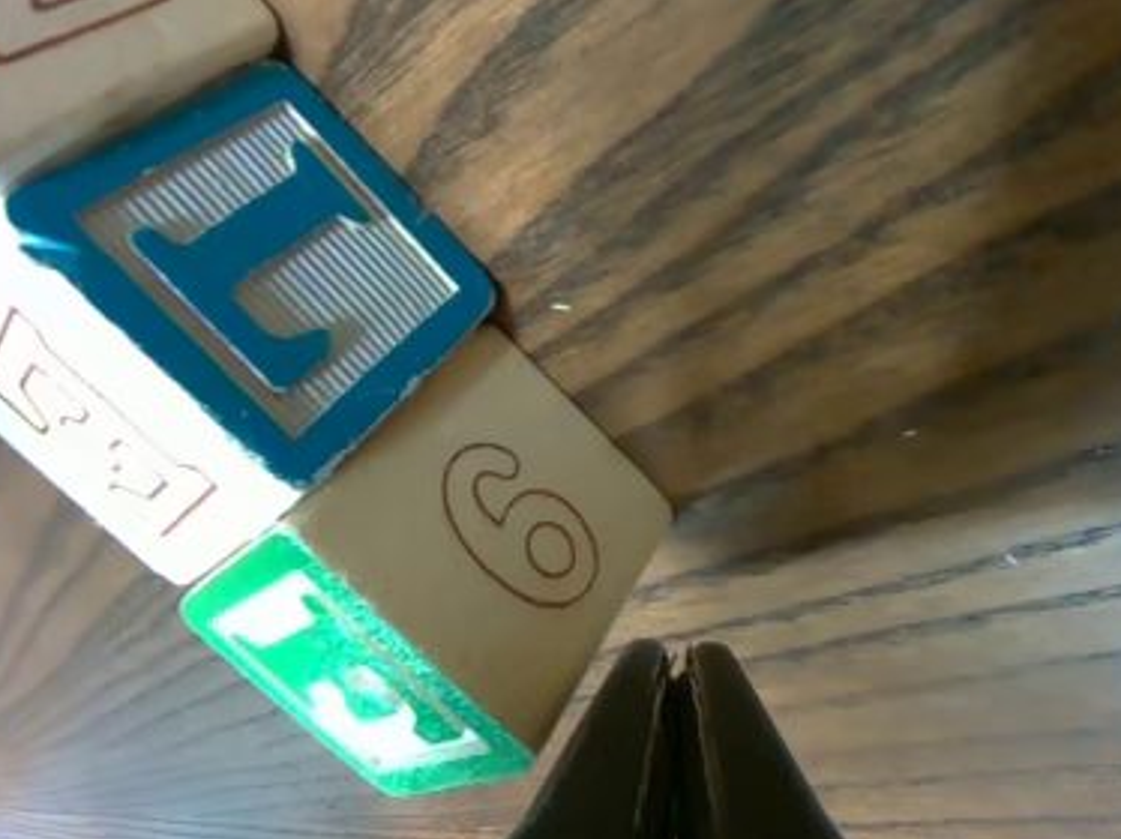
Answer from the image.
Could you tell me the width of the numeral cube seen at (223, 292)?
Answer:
2.9cm.
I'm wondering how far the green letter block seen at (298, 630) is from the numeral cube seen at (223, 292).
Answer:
3.0cm.
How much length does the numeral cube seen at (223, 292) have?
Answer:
4.0cm.
